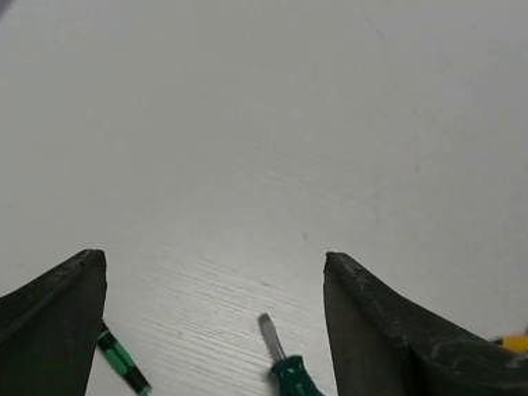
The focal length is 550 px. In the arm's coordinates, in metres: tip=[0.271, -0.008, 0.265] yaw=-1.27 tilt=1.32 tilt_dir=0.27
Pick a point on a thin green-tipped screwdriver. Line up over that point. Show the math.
Thin green-tipped screwdriver: at (113, 350)
Where the gripper would land: (179, 381)
Error right in the picture ≈ -0.047 m
Error up in the picture ≈ 0.018 m
Picture right, in the arm's axes = (cos(yaw), sin(yaw)) = (cos(-1.27), sin(-1.27)) = (0.296, -0.955)
Picture up, in the arm's axes = (-sin(yaw), cos(yaw)) = (0.955, 0.296)
Move = error right × picture right + error up × picture up = -0.047 × (0.296, -0.955) + 0.018 × (0.955, 0.296) = (0.003, 0.050) m
Target = tip + move = (0.271, -0.008) + (0.003, 0.050) = (0.274, 0.042) m
Length of the move = √(0.003² + 0.050²) = 0.050 m
Lined up before the move (within 0.02 m)? 0.050 ≥ 0.02, so no
